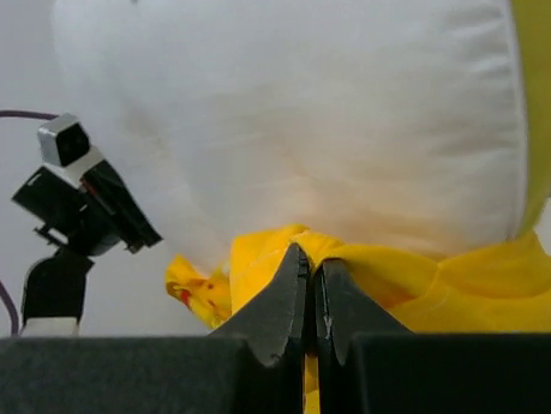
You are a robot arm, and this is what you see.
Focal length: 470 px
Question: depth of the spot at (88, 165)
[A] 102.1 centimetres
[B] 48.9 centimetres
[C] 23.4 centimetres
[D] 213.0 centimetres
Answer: [B]

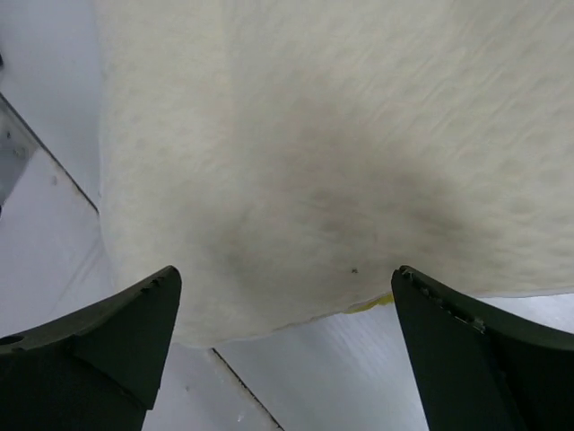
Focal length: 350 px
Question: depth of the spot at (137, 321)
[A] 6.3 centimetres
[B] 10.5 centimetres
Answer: [B]

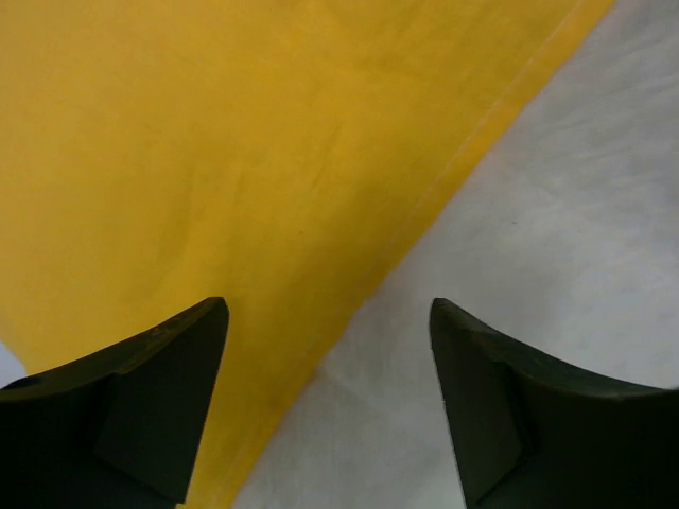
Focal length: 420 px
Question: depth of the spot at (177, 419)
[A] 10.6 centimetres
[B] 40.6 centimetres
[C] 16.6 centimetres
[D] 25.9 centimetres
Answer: [A]

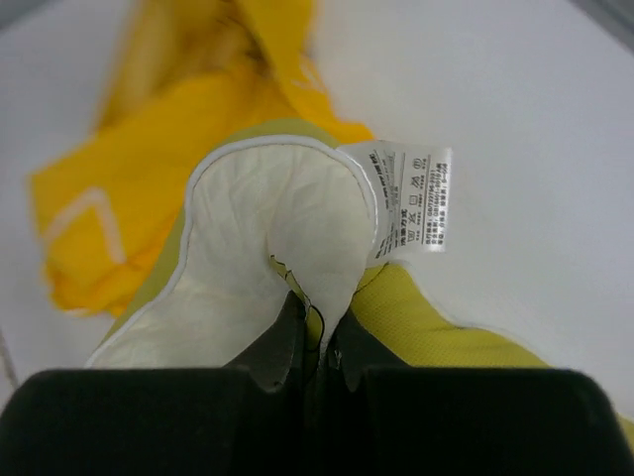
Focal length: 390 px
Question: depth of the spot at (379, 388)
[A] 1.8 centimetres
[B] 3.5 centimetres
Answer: [B]

